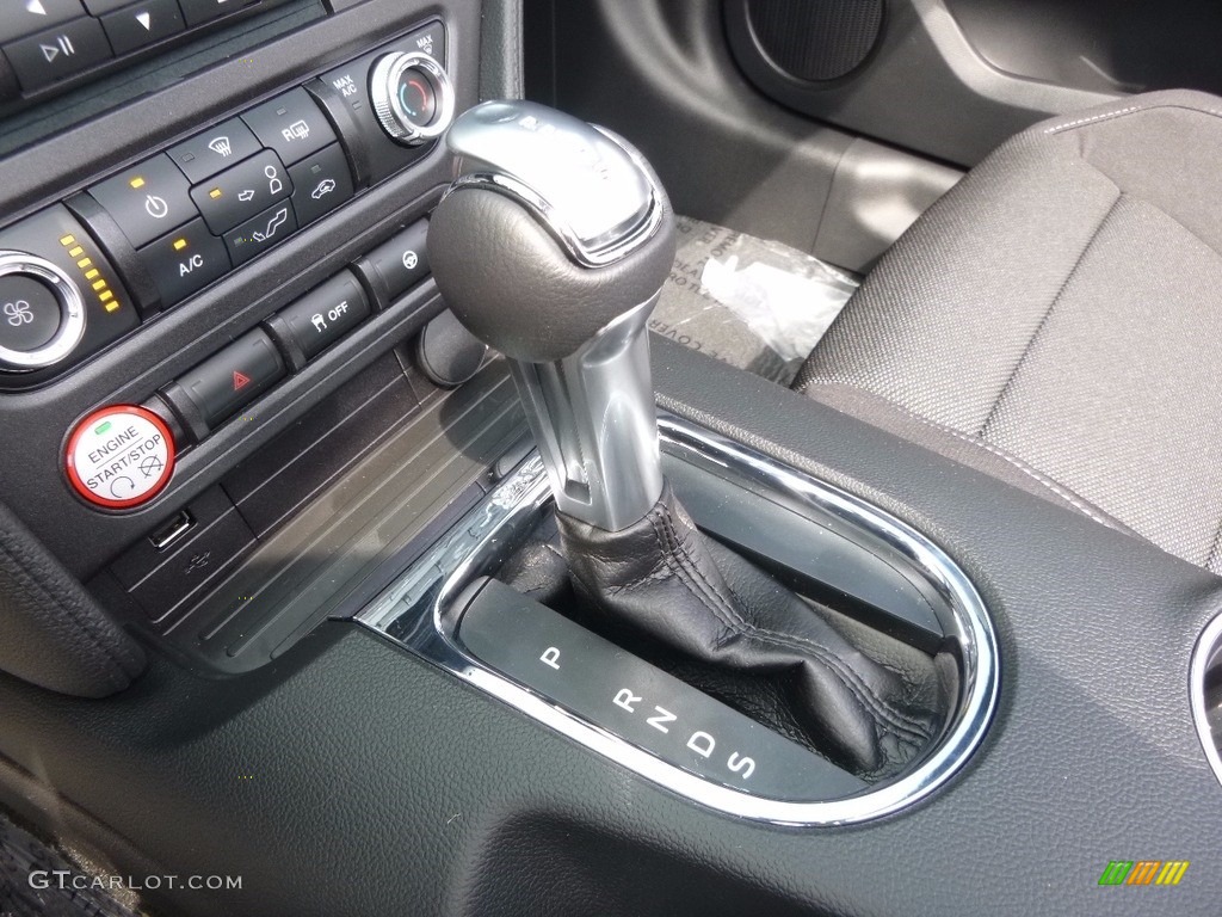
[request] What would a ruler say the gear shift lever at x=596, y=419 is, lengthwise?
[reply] 217 mm.
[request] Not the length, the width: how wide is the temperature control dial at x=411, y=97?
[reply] 32 mm.
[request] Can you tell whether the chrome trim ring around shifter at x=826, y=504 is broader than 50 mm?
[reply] Yes.
